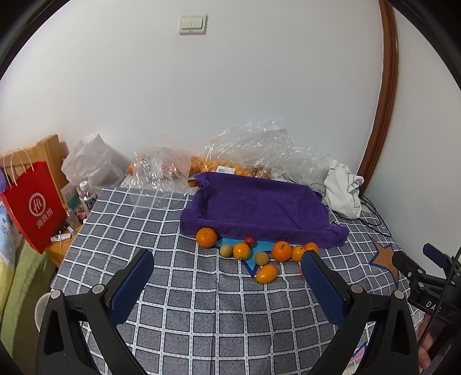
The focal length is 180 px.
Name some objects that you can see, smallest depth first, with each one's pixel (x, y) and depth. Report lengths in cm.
1. orange fruit: [268, 273], 28.5 cm
2. small brown round fruit: [261, 258], 31.8 cm
3. orange fruit: [241, 251], 32.0 cm
4. orange fruit: [281, 251], 32.2 cm
5. small brown round fruit: [226, 250], 32.6 cm
6. orange fruit: [298, 251], 32.8 cm
7. orange fruit: [311, 245], 33.4 cm
8. orange fruit: [206, 237], 33.6 cm
9. small red fruit: [249, 241], 34.8 cm
10. clear plastic bottle: [88, 198], 41.1 cm
11. white plastic bag: [90, 160], 45.0 cm
12. purple towel-covered tray: [236, 206], 45.3 cm
13. clear plastic bag: [162, 169], 47.4 cm
14. white cloth: [341, 185], 48.0 cm
15. clear plastic bag: [264, 149], 58.8 cm

